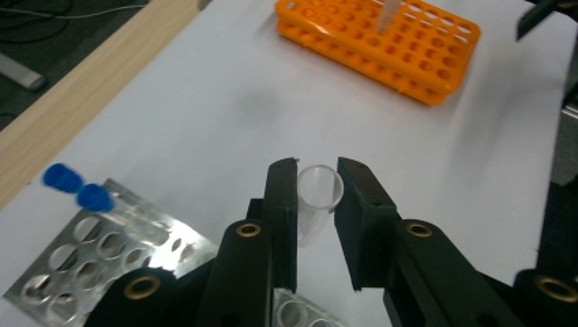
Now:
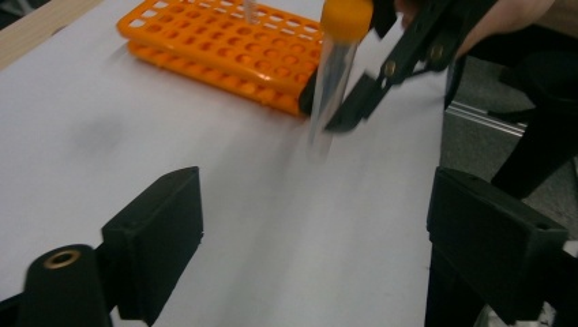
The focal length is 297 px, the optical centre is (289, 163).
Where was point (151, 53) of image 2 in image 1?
[299, 33]
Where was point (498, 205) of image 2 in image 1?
on the gripper
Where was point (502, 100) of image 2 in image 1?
out of view
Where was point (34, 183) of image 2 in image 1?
[218, 142]
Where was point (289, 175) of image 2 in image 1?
[419, 157]
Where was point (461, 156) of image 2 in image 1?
hidden
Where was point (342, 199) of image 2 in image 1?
[464, 184]
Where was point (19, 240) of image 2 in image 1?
[218, 186]
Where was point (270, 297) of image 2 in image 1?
hidden
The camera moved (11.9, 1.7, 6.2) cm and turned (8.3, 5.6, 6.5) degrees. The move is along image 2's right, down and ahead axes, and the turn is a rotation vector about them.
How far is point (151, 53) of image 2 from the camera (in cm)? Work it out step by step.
In image 1: (299, 33)
Lens distortion: small
Without the rotation = (299, 33) rotated by (-8.3, -5.6, -6.5) degrees = (258, 82)
Shift in x = 258 - 151 = 107 px
Pixels from centre = 258 - 289 = -31 px
Depth = (focal length · move right - pixels from centre · move ahead) / shift = (297 · 11.9 - (-31) · 6.2) / 107 = (3534.3 - (-192.2)) / 107 = 3726.5 / 107 = 34.8 cm
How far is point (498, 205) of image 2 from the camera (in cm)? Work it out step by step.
In image 1: it moves with the camera, so can't triangulate
Depth ≈ 7.0 cm
